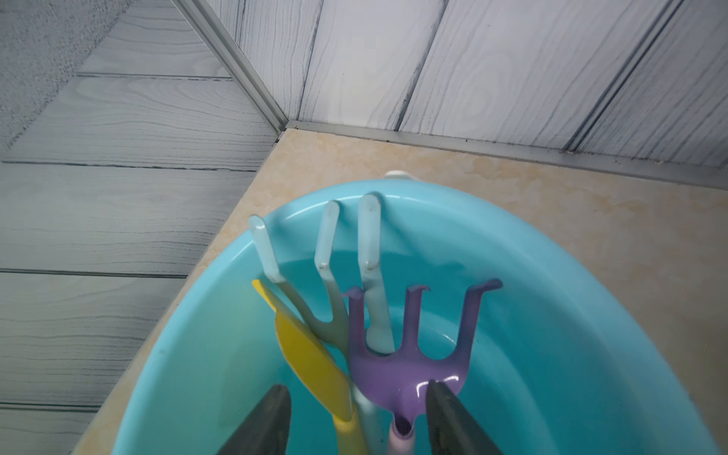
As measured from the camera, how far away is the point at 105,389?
41.6cm

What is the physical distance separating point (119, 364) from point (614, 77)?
2.397 ft

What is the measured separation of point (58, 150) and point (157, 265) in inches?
7.35

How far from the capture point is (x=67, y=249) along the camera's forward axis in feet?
1.135

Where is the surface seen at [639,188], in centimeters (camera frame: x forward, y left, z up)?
(24.7, -27.3, 4.7)

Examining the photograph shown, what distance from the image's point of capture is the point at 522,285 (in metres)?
0.105

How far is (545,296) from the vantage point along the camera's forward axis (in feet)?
0.317

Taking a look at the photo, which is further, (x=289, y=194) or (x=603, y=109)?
(x=289, y=194)

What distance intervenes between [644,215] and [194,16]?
1.825 feet

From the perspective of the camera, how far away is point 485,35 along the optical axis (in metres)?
0.251

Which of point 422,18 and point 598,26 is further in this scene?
point 422,18

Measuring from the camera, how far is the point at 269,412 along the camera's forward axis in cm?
7.6

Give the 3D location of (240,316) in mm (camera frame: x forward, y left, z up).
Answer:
(153, 71, -43)

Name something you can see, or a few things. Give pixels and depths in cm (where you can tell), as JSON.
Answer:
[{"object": "yellow plastic shovel", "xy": [311, 366]}, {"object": "light-blue plastic bucket", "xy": [512, 276], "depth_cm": 10.7}, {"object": "purple three-pronged fork", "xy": [402, 371]}, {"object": "pale-blue three-pronged fork", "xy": [371, 236], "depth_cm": 11.7}]

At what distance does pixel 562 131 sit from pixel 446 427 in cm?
32.9

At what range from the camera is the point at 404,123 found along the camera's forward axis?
0.394 m

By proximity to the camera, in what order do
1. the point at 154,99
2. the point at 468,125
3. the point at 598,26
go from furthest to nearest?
the point at 154,99 > the point at 468,125 > the point at 598,26

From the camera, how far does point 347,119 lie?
422 millimetres
